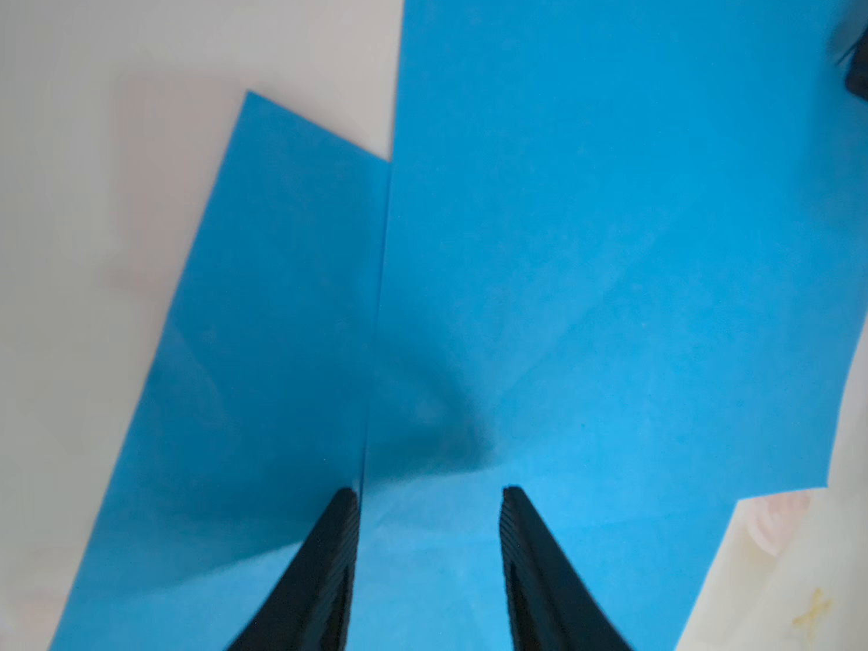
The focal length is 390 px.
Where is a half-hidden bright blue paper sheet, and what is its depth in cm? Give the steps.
Pixel: (245, 437)
Opposite edges: (149, 370), (363, 445)
Span in pixels = sqrt((363 - 149)^2 + (445 - 370)^2) = 227 px
Physical span: about 4.7 cm
Depth = focal length * physical span / span in pixels = 390 * 4.7 / 227 = 8.1 cm
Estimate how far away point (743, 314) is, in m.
0.12
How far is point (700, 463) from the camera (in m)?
0.13
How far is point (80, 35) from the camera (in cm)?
6.5
